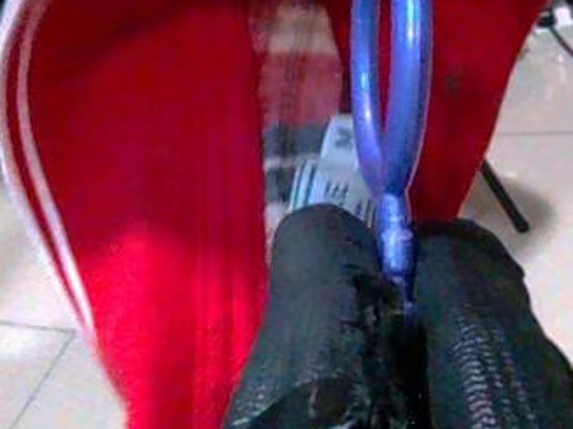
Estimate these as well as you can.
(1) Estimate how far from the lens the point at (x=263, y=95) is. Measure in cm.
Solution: 17 cm
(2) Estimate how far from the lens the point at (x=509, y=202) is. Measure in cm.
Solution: 108 cm
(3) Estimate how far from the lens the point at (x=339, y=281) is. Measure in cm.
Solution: 7 cm
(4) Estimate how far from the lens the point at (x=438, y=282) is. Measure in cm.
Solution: 8 cm
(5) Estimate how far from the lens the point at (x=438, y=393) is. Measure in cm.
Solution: 6 cm
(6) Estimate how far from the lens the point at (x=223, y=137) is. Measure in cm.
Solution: 16 cm
